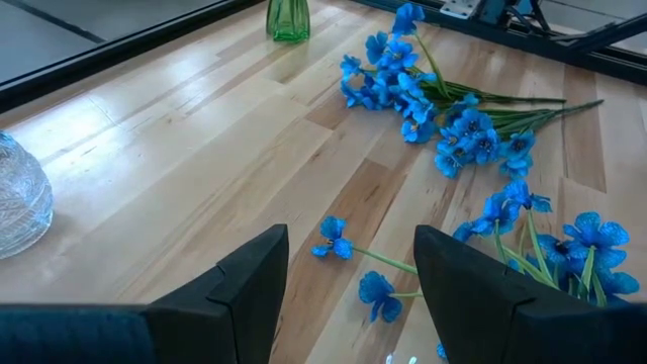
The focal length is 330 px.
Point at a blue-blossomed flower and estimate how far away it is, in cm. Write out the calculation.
Position in the image: (376, 288)
Endpoints: (366, 273), (391, 322)
Size in the image = sqrt((391 - 366)^2 + (322 - 273)^2) = 55 px
Actual size: about 3.5 cm
Distance from the camera = focal length * actual size / size in the image = 330 * 3.5 / 55 = 21.0 cm
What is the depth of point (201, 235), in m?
0.241
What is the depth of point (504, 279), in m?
0.069
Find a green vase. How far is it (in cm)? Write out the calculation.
Position in the image: (293, 28)
Endpoints: (266, 21), (308, 21)
Size in the image = 308 - 266 = 42 px
Actual size: about 6.1 cm
Distance from the camera = focal length * actual size / size in the image = 330 * 6.1 / 42 = 47.9 cm
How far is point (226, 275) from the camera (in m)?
0.069
